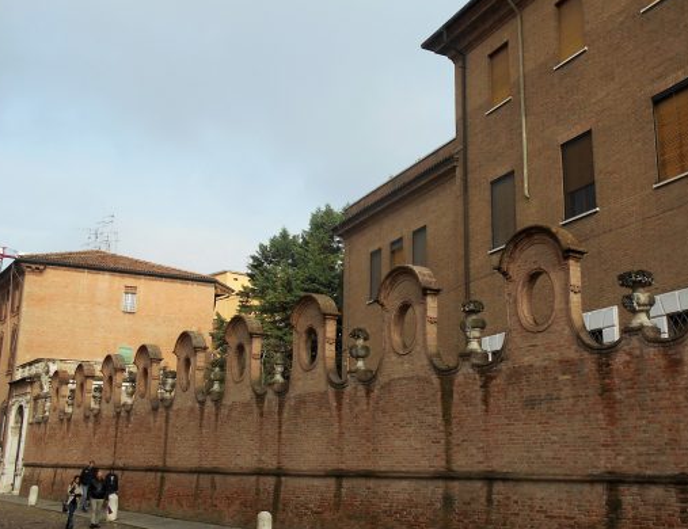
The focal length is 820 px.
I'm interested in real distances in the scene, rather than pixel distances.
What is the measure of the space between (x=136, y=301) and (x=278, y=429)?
29108 millimetres

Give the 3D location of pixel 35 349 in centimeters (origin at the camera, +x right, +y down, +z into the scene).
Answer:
(-1572, 433, 4321)

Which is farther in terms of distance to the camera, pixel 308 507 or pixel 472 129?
pixel 472 129

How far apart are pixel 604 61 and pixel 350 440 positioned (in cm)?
946

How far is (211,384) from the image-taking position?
23.1m

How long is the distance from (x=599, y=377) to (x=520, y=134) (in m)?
9.30

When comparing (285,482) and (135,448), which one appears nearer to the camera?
(285,482)

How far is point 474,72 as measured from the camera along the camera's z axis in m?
21.5

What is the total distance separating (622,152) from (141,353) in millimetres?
17596

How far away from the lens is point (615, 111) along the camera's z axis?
16.3 metres

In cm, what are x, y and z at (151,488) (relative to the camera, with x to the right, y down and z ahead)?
(-586, 687, 2562)

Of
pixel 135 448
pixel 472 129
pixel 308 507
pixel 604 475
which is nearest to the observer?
pixel 604 475

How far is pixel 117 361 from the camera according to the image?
29661mm

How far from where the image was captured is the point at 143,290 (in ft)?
154

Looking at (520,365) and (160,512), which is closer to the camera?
(520,365)

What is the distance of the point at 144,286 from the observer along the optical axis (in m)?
47.0

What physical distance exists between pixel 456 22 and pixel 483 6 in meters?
1.12

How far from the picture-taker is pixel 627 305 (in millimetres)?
11007

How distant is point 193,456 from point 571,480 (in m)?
14.2

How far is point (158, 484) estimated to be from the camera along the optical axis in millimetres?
25152

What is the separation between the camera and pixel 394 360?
15701 mm

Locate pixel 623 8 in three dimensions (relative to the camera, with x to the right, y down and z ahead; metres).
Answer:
(5.78, -5.29, 16.44)

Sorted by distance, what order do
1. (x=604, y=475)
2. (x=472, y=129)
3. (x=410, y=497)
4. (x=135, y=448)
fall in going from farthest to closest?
(x=135, y=448)
(x=472, y=129)
(x=410, y=497)
(x=604, y=475)
